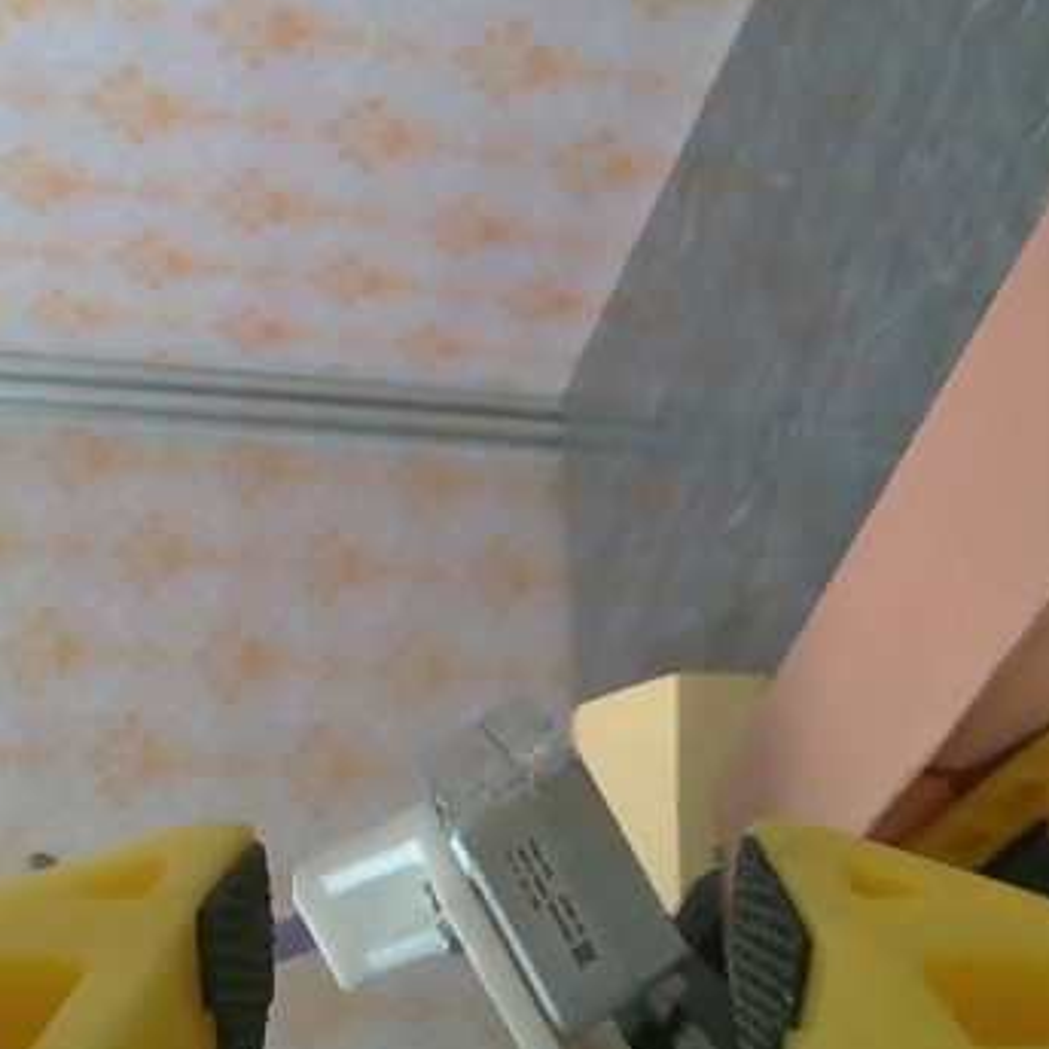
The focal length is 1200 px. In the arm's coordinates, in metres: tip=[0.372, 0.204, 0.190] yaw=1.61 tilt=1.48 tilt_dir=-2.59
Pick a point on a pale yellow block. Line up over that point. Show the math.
Pale yellow block: pixel (657, 739)
Going straight down, the gripper lands: right of the image
Error right in the image ≈ -0.342 m
Error up in the image ≈ 0.140 m
Image right, in the arm's axes = (cos(yaw), sin(yaw)) = (cos(1.61), sin(1.61)) = (-0.039, 0.999)
Image up, in the arm's axes = (-sin(yaw), cos(yaw)) = (-0.999, -0.039)
Move = error right × image right + error up × image up = -0.342 × (-0.039, 0.999) + 0.140 × (-0.999, -0.039) = (-0.127, -0.347) m
New position = tip + move = (0.372, 0.204) + (-0.127, -0.347) = (0.245, -0.143) m
Distance to move = √((-0.127)² + (-0.347)²) = 0.370 m
Lined up before moving (within 0.02 m)? 0.370 ≥ 0.02, so no
